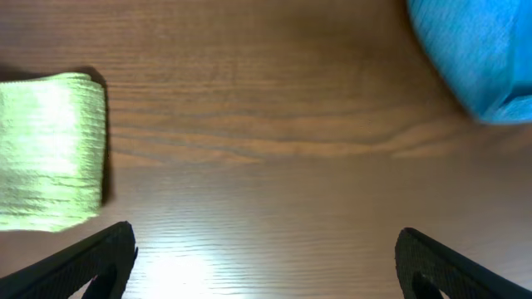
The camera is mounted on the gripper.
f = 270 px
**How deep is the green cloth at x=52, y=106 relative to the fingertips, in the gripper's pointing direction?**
approximately 18.5 centimetres

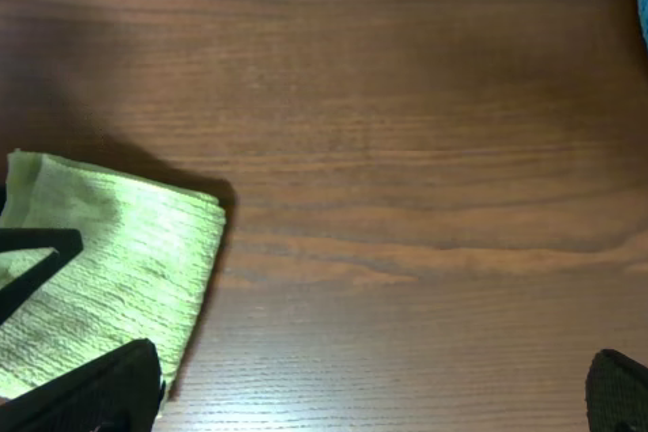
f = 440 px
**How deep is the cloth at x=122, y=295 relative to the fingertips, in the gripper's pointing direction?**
approximately 15.6 centimetres

